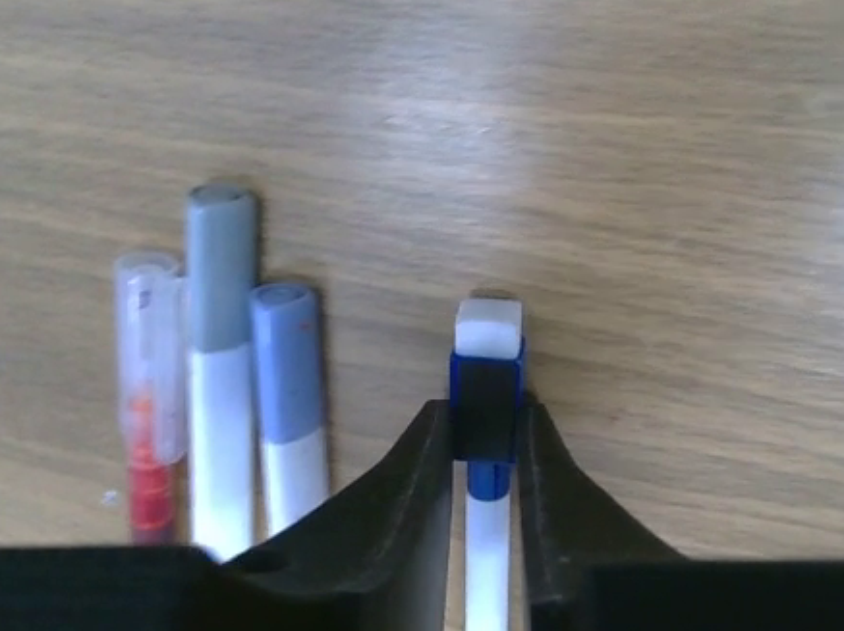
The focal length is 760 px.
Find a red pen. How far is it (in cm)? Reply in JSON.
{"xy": [149, 276], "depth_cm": 14.4}
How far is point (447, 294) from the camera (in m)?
0.14
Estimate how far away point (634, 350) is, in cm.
14.2
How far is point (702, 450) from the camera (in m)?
0.15
